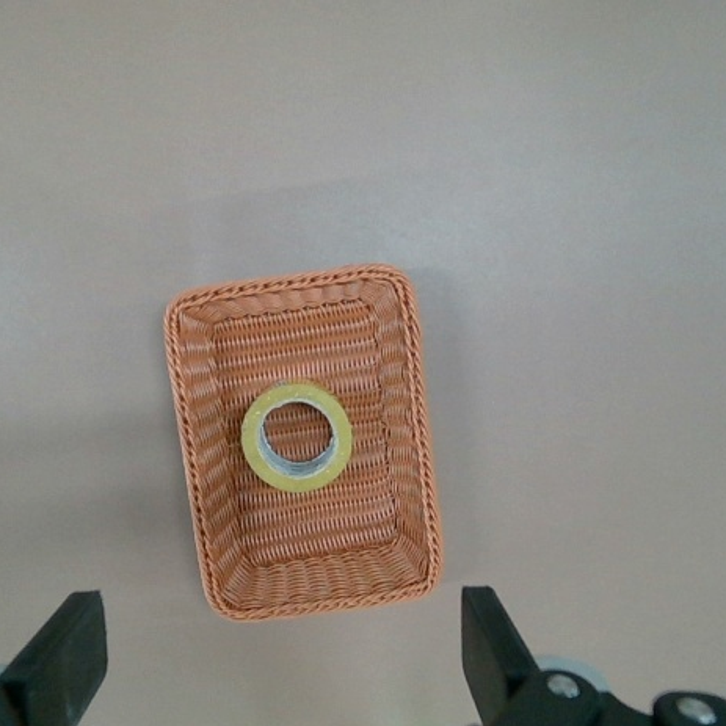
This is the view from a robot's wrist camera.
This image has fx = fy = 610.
Quick check: the basket near (x=356, y=541) wider than 20 inches? Yes or no? Answer: No.
How wide is the tape near (x=279, y=471) from the gripper's point of view? Answer: About 4.4 inches across.
How much length does the basket near (x=356, y=541) have? Answer: Around 13.5 inches long.
